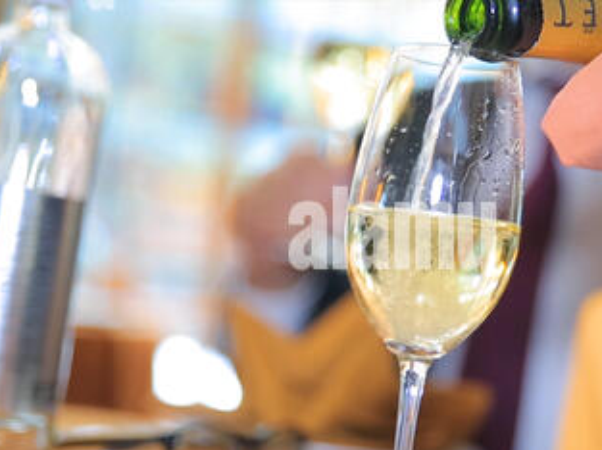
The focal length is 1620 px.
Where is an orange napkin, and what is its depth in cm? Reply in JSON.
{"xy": [343, 383], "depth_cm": 117.3}
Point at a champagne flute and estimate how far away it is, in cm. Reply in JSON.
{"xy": [435, 212], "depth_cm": 48.8}
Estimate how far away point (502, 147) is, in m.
0.493
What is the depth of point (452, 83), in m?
0.495
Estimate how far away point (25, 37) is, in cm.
59.9
